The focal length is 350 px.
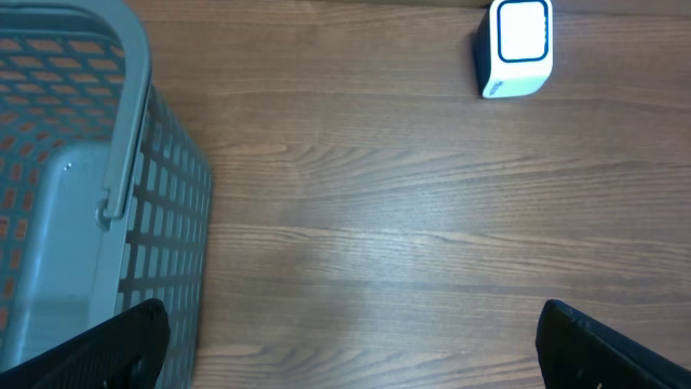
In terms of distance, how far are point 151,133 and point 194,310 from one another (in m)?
0.239

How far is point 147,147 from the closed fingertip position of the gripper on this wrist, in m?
0.257

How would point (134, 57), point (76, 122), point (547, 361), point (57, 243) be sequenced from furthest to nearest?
1. point (57, 243)
2. point (76, 122)
3. point (134, 57)
4. point (547, 361)

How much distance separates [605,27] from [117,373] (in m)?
0.760

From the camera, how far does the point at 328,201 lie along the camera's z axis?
50.8 centimetres

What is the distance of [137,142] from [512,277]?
47.7cm

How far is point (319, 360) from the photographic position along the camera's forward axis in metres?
0.464

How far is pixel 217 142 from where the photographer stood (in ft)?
1.717

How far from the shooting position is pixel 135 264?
26.8 centimetres

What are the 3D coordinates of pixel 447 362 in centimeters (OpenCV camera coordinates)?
(13.3, 22.4, 46.7)

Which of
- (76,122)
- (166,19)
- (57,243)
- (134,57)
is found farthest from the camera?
(166,19)

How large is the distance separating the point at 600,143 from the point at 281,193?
0.493m

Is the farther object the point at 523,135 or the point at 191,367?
the point at 523,135

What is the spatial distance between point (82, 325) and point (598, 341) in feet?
1.877

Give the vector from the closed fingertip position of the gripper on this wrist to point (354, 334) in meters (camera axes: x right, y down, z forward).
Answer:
(0.010, 0.154, 0.377)

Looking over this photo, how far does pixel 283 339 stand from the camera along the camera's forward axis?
0.469 meters

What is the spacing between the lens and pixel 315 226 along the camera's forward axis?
1.642 ft

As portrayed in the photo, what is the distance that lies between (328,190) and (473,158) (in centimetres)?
22.2

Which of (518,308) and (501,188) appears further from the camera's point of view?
(501,188)

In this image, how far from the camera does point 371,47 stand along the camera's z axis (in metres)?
0.560

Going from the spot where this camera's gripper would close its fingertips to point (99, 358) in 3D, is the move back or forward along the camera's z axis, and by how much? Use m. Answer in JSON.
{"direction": "back", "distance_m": 0.026}

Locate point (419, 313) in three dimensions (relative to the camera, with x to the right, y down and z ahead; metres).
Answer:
(0.098, 0.162, 0.479)

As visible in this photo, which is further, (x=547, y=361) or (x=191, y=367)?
(x=191, y=367)

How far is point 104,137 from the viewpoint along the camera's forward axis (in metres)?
0.480

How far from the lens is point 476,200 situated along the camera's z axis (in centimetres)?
51.2

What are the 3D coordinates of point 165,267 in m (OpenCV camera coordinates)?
(-0.171, 0.068, 0.327)

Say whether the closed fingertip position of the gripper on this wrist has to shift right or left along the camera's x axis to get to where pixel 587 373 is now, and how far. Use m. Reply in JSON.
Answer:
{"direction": "right", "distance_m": 0.054}
